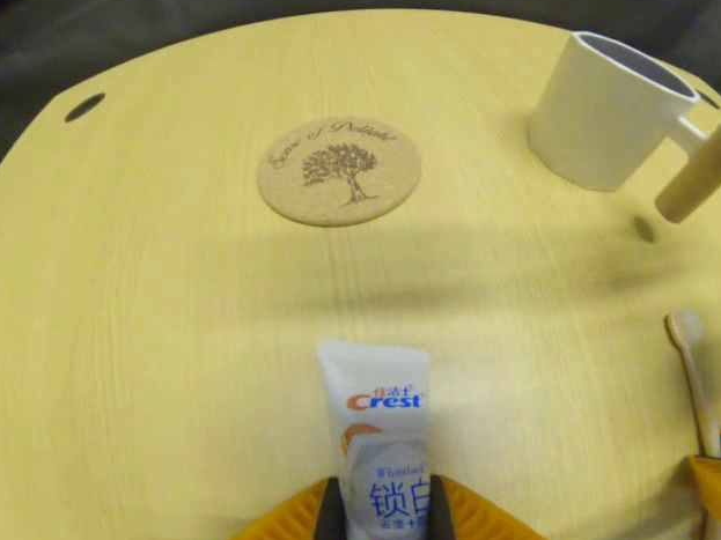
> From this vantage point, how far off is the round cork coaster at [338, 170]? Reply in plain English.
206 millimetres.
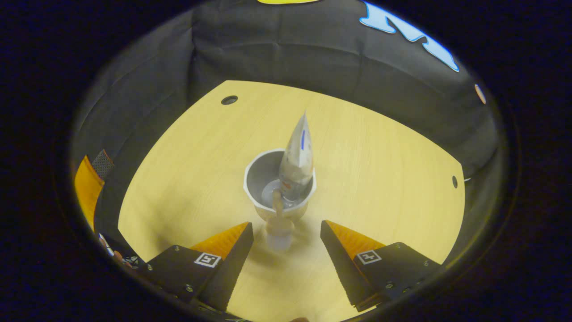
> From this vantage point, how far off is pixel [220, 148]? Reply in plain English.
285 millimetres.
